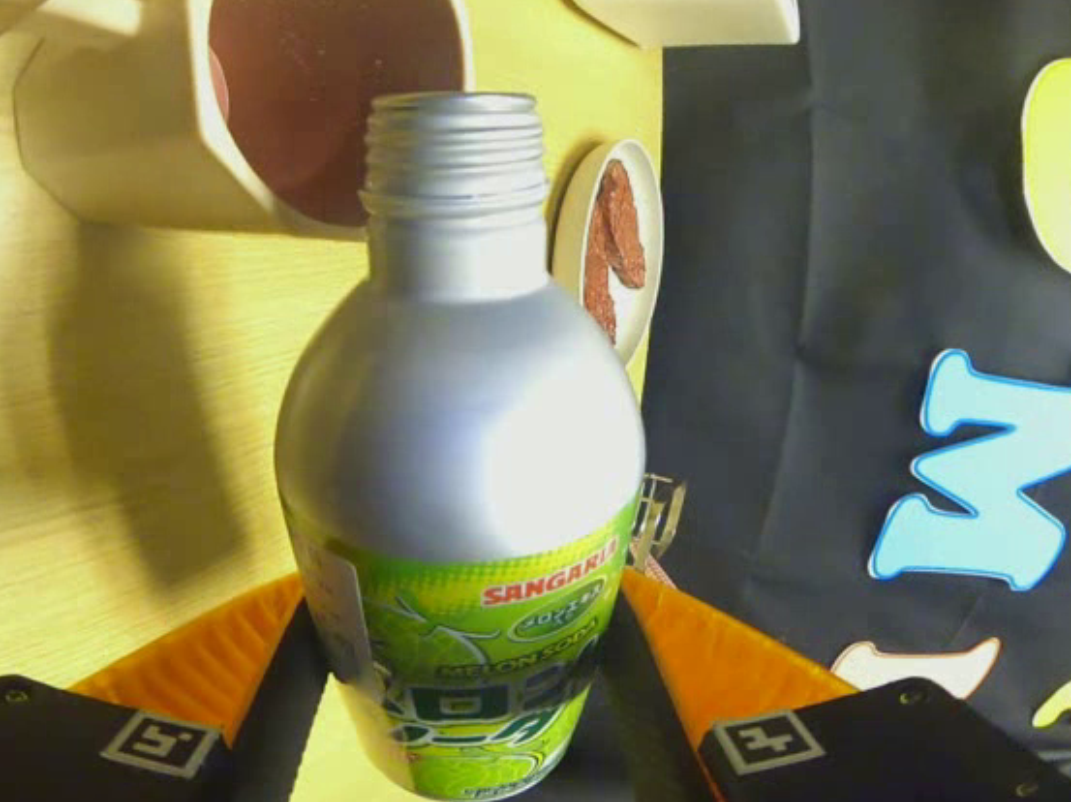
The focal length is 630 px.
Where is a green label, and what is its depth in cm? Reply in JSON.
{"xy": [461, 638], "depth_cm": 9.1}
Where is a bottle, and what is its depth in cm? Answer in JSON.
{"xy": [461, 444], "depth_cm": 8.2}
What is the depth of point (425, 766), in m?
0.114
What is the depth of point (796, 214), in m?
0.615
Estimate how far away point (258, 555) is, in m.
0.232
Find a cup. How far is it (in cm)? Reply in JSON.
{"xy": [272, 76], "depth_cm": 16.8}
